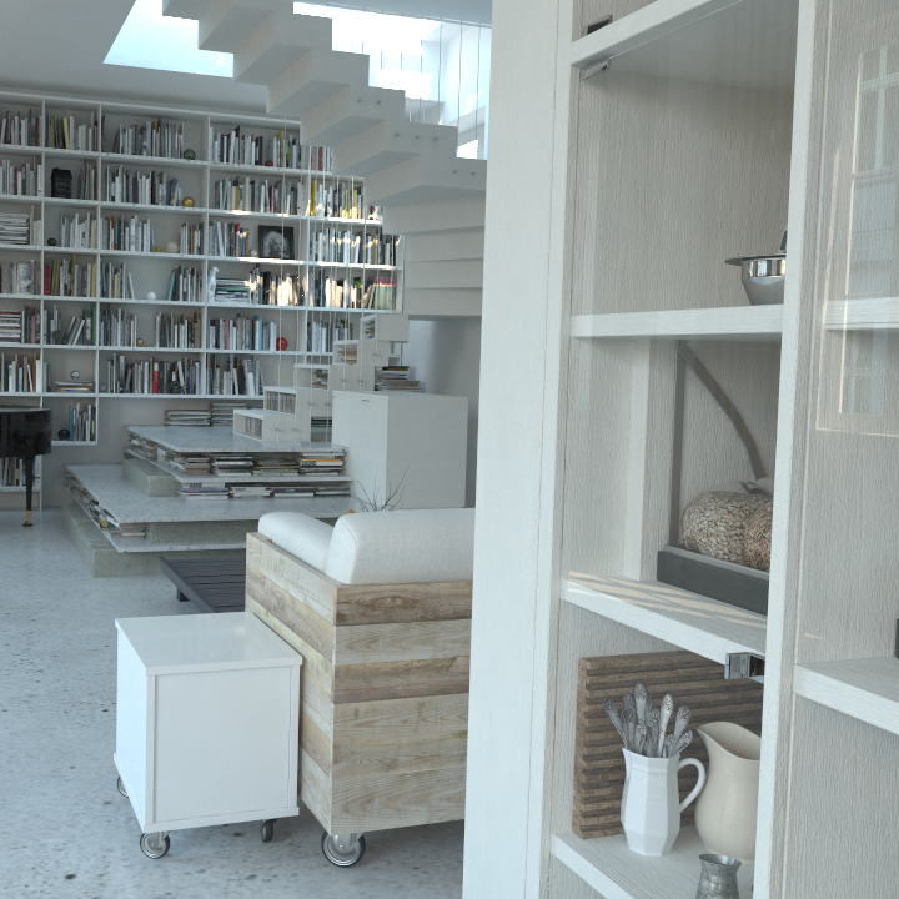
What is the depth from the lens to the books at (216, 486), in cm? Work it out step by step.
Edges: (185, 487), (224, 487)
True size across the line of sight ≈ 24.0 cm
Size in the image = 224 - 185 = 39 px
Focal length ≈ 1110 px
Depth = focal length · true size / size in the image = 1110 · 24.0 / 39 = 683.1 cm
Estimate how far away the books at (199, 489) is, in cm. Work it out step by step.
Edges: (177, 490), (227, 489)
True size across the line of sight ≈ 31.3 cm
Size in the image = √((227 - 177)² + (490 - 489)²) = 50 px
Depth = focal length · true size / size in the image = 1110 · 31.3 / 50 = 694.9 cm
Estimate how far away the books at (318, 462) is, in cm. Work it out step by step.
Edges: (298, 462), (343, 462)
True size across the line of sight ≈ 29.7 cm
Size in the image = 343 - 298 = 45 px
Depth = focal length · true size / size in the image = 1110 · 29.7 / 45 = 732.6 cm
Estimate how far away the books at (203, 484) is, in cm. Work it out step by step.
Edges: (182, 482), (224, 484)
True size across the line of sight ≈ 26.6 cm
Size in the image = √((224 - 182)² + (484 - 482)²) = 42 px
Depth = focal length · true size / size in the image = 1110 · 26.6 / 42 = 703.0 cm
